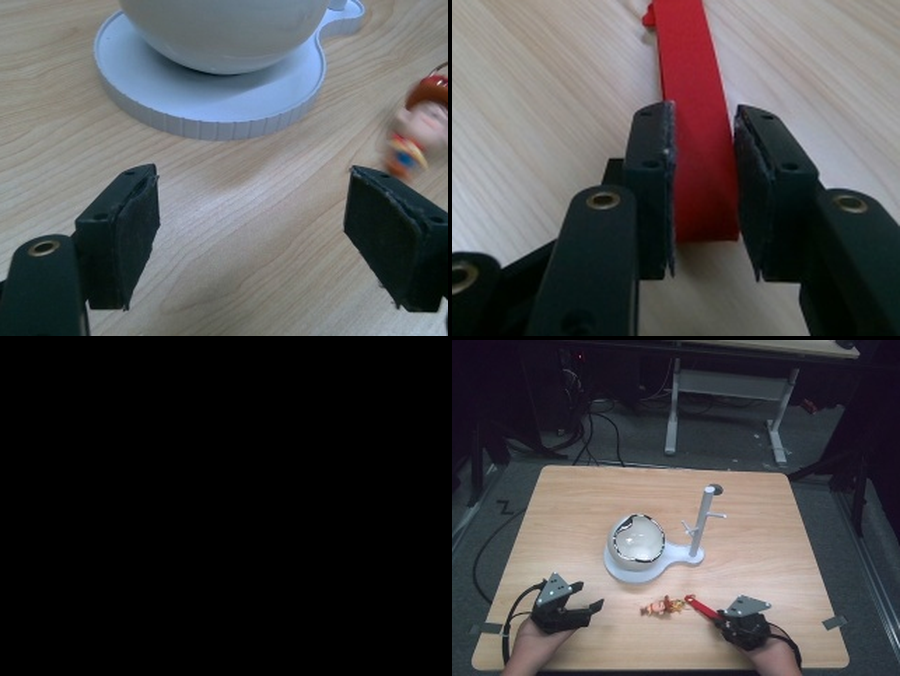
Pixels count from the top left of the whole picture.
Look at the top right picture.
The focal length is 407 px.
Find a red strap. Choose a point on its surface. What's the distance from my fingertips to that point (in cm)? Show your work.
Where the fingertips would meet: pixel (701, 148), depth ≈ 11.2 cm
Red strap: pixel (699, 116), depth ≈ 9.9 cm
Forward = object depth - fingertip depth = 9.9 - 11.2 = -1.3 cm
Right of the fingertips ≈ -0.2 cm
Down from the fingertips ≈ -0.9 cm
Straight-line distance = √(forward² + right² + down²) = √((-1.3)² + (-0.2)² + (-0.9)²) = 1.6 cm
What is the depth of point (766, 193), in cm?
7.3
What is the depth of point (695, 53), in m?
0.110
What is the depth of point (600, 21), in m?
0.138
